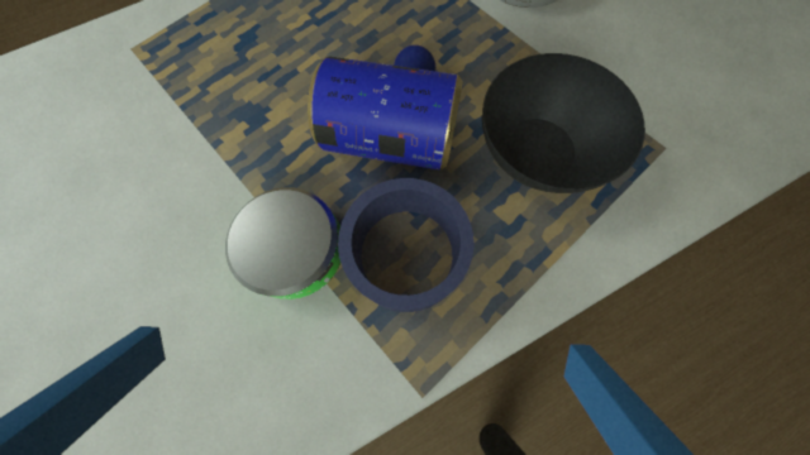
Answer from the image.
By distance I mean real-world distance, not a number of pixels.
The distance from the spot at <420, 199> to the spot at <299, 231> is 0.09 meters.
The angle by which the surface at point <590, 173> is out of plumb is 36 deg.
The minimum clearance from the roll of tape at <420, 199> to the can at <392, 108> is 0.02 meters.
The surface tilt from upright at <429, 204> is 0 deg.
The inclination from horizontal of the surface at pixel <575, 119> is 49 deg.
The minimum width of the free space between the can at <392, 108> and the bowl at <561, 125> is 0.02 meters.
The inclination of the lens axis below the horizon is 73 deg.
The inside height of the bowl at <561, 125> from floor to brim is 0.05 meters.
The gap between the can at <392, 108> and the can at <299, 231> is 0.04 meters.
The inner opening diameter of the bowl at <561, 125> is 0.12 meters.
